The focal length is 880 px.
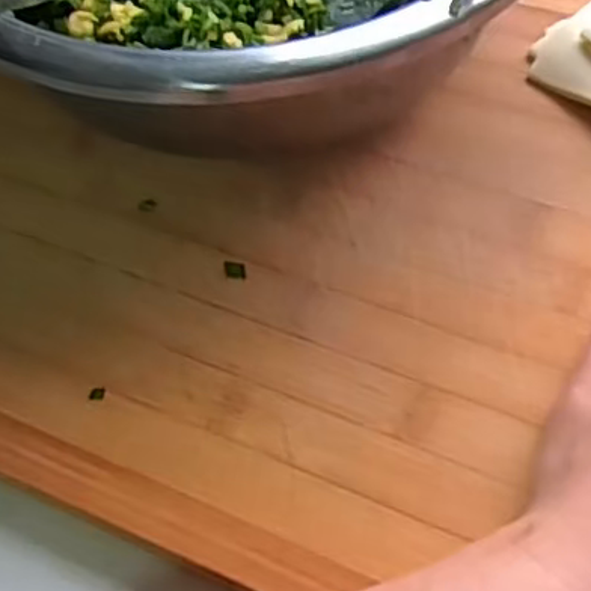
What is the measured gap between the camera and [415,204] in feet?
1.120

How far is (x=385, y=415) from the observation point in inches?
11.75

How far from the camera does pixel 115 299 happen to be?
0.335 meters

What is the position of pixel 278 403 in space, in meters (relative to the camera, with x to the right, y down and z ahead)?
(-0.006, 0.036, 0.307)

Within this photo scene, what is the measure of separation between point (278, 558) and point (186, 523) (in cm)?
3.1

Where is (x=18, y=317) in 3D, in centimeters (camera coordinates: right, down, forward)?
(-10.3, 0.7, 33.5)

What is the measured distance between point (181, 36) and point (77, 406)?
139mm

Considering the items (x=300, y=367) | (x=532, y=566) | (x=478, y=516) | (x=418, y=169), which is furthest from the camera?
(x=418, y=169)

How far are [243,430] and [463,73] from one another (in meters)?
0.182

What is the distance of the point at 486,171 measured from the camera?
0.347 meters

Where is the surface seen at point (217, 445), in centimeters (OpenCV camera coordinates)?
(-2.5, 4.9, 30.0)

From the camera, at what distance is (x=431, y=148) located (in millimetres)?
355

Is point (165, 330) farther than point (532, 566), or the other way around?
point (165, 330)

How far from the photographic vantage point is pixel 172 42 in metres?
0.324

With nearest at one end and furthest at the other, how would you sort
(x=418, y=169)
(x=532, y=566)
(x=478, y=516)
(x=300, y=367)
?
1. (x=532, y=566)
2. (x=478, y=516)
3. (x=300, y=367)
4. (x=418, y=169)

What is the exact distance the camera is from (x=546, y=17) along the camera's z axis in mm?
387

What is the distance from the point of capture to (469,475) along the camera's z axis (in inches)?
11.20

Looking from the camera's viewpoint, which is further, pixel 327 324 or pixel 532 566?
pixel 327 324

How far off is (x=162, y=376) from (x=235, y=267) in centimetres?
4.9

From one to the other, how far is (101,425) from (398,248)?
124 mm

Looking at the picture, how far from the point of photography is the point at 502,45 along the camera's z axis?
380 millimetres

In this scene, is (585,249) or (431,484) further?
(585,249)

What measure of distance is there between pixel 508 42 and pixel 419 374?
16.6 centimetres
